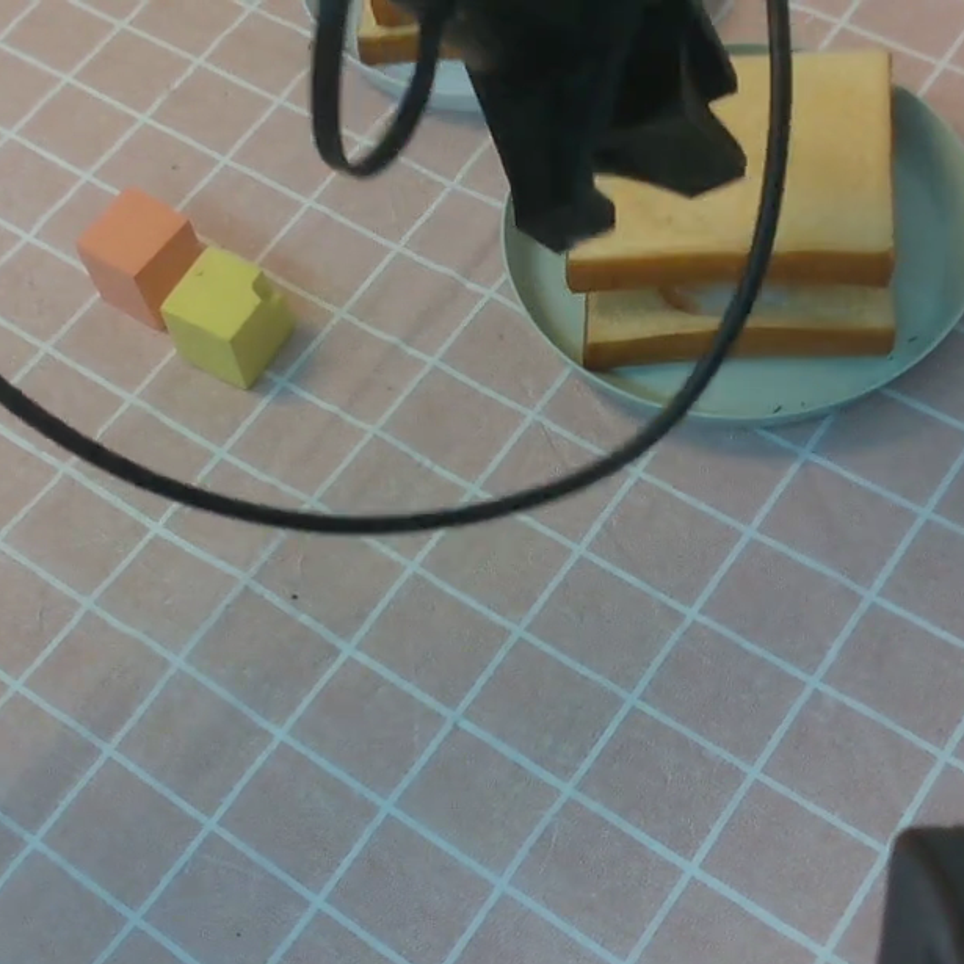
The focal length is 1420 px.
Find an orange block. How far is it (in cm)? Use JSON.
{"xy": [138, 245], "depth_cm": 56.9}
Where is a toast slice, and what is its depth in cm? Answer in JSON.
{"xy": [674, 245], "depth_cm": 53.2}
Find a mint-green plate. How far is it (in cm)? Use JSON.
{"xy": [765, 394], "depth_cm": 55.3}
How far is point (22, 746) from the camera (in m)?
0.523
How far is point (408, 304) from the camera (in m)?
0.596
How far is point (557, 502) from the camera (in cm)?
54.4
